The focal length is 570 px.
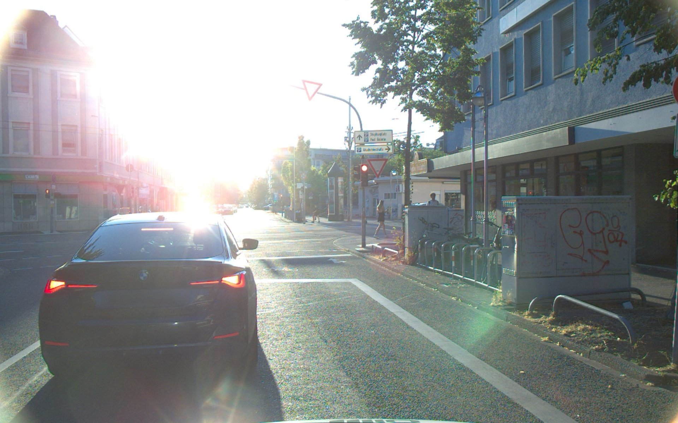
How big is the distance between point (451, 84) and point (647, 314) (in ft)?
30.8

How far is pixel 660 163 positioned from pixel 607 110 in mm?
1817

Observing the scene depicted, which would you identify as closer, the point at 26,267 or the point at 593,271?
the point at 593,271

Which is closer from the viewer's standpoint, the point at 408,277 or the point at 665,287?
the point at 665,287

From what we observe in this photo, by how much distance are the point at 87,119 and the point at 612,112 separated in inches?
1424

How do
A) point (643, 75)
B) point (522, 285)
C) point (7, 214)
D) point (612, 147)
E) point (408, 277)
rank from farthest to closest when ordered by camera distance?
point (7, 214)
point (612, 147)
point (408, 277)
point (522, 285)
point (643, 75)

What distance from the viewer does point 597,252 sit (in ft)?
29.7

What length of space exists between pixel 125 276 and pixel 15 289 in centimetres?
868

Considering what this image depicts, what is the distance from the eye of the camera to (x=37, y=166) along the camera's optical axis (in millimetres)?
38545

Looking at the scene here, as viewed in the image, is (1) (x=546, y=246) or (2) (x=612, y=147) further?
(2) (x=612, y=147)

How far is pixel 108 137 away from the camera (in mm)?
43777

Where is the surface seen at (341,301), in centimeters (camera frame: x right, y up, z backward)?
(-5, -149, -950)

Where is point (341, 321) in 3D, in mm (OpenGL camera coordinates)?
(-39, -1471, -7731)

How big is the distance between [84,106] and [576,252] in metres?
38.9

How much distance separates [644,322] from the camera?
684cm

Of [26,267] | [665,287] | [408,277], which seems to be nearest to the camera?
[665,287]

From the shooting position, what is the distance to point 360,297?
10.1 m

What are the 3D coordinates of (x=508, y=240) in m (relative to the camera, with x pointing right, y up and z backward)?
(2.63, -0.49, -9.17)

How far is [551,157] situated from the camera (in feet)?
56.5

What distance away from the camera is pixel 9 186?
37.6 meters

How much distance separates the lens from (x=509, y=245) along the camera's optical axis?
9135 mm

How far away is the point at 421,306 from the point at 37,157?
3699 cm

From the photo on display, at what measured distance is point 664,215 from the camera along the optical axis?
44.5 ft
